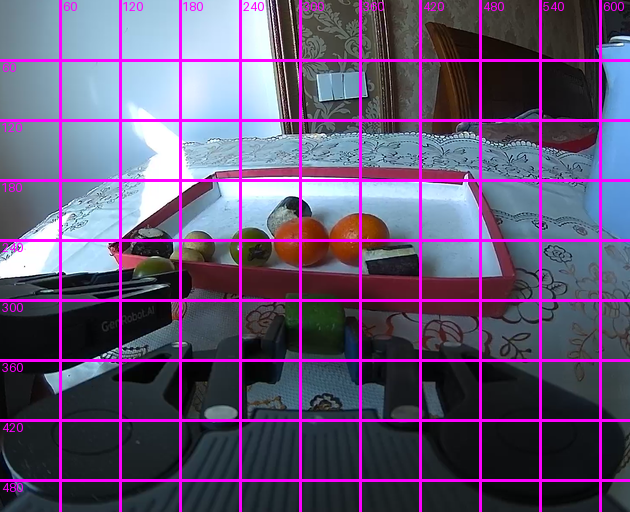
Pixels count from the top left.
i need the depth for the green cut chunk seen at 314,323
About 132 mm.

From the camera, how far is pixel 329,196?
361 mm from the camera.

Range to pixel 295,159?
Close to 526 mm.

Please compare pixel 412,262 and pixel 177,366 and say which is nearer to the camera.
It's pixel 177,366.

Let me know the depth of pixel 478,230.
Roughly 261 mm from the viewpoint.

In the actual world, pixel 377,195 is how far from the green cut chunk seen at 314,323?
That's roughly 245 mm.

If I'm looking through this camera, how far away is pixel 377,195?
347 mm, roughly.

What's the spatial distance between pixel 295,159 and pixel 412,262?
384 mm

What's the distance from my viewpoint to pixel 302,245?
Somewhere near 232 mm.

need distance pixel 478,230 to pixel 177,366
Roughly 267 mm.

